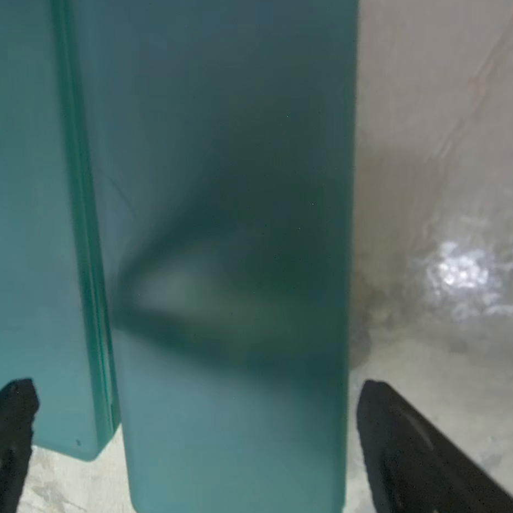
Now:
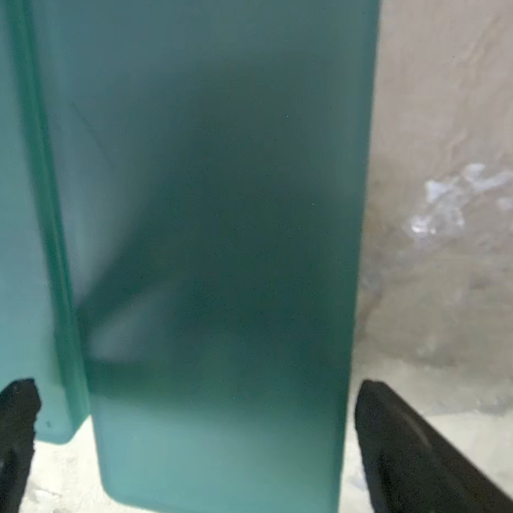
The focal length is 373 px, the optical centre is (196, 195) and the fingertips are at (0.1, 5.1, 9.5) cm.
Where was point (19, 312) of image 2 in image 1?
[59, 340]
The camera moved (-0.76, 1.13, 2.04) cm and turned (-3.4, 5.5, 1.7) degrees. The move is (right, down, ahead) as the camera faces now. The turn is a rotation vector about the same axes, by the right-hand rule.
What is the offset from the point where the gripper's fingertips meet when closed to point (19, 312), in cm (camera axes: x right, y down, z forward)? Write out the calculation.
Same point in image 1: (59, 340)
Lens distortion: small, but non-square pixels can throw off triangulation
Estimated depth ≈ 10.7 cm
Right of the camera ≈ -5.1 cm
Down from the camera ≈ 3.1 cm
From the fingertips = (right, down, depth) - fingertips = (-5.1, 3.1, 10.7) - (0.1, 5.1, 9.5) = (-5.2, -2.0, 1.2) cm
Between the fingers? no
